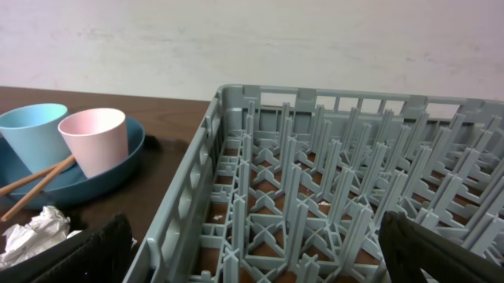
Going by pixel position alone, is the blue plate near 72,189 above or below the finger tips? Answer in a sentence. The blue plate near 72,189 appears above the finger tips in the picture.
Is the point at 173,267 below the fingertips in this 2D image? Yes.
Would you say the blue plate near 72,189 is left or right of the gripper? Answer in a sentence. The lateral correction needed for the blue plate near 72,189 is to the left.
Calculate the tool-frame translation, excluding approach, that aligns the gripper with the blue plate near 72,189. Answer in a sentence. The sideways and vertical offset from the gripper's axis to the blue plate near 72,189 is 7.8 in left and 3.8 in down.
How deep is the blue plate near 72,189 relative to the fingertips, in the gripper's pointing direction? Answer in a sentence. For the fingertips to be even with the blue plate near 72,189, the arm must advance 6.3 in.
